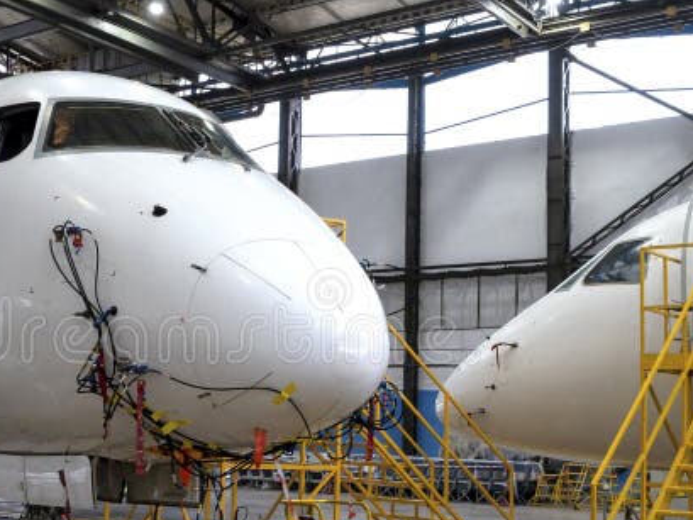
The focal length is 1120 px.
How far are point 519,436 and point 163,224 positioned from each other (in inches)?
230

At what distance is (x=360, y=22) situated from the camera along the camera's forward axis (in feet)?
88.4

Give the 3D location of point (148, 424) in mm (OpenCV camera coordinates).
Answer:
(-1149, 955, 6373)

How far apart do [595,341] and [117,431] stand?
17.8 feet

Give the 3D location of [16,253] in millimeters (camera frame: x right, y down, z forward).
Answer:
(-2007, -45, 6635)

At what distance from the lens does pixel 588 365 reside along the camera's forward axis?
1059 centimetres

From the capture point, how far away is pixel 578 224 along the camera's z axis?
3045 cm

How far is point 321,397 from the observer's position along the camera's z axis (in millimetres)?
6246

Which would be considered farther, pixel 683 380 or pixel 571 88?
pixel 571 88

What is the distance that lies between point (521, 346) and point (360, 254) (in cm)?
2373

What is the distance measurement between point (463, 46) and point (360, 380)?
2098cm

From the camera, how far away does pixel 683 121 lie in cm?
2922

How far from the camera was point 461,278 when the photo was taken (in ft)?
106

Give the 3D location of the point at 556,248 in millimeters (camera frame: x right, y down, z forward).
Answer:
(5441, -288, 29986)

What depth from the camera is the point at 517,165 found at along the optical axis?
3156 cm

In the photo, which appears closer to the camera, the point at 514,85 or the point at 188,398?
the point at 188,398

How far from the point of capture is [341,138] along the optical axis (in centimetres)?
3527

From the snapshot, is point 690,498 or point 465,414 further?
point 465,414

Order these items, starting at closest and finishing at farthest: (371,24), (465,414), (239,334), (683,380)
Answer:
(239,334)
(683,380)
(465,414)
(371,24)

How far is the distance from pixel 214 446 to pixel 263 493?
27.8 m

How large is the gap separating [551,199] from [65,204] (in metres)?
24.7

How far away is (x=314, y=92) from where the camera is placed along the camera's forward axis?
2848cm

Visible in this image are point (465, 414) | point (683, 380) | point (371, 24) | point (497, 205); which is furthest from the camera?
point (497, 205)
